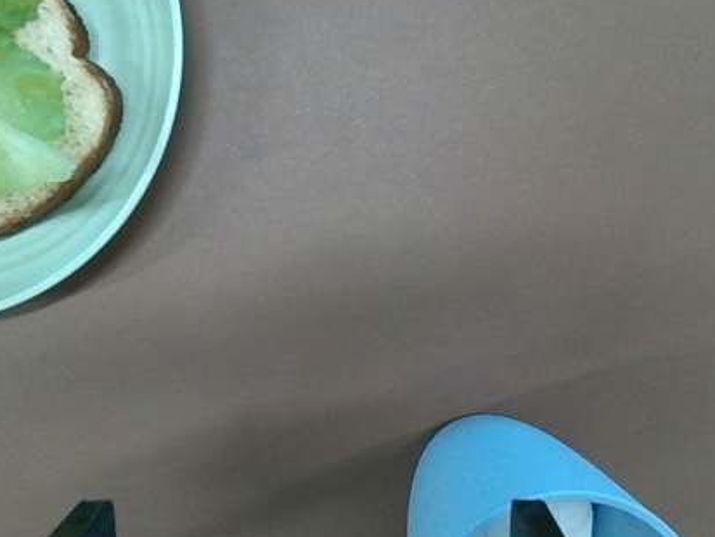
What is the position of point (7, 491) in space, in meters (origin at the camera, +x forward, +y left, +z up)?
(0.273, 0.143, -0.091)

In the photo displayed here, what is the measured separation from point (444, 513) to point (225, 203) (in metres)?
0.142

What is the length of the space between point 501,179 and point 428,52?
5.7cm

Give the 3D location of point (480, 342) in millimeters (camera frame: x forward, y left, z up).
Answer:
(273, -50, -30)

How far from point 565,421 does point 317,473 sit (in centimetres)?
10.4

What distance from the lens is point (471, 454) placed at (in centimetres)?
22.5

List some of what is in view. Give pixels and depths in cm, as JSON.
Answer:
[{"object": "green plate", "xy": [134, 64], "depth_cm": 25.0}]

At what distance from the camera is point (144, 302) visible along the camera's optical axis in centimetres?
26.7

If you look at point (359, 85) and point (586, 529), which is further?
point (359, 85)

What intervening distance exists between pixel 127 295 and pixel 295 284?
6.7 centimetres

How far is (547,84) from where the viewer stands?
26.5 cm

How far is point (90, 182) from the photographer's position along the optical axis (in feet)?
0.841

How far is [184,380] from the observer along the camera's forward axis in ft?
0.888

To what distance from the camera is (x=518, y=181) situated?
268mm

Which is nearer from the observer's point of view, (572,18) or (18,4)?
(18,4)

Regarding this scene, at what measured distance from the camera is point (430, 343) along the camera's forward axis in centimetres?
27.3

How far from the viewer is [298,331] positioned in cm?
27.1

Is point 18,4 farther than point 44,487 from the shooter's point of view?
No
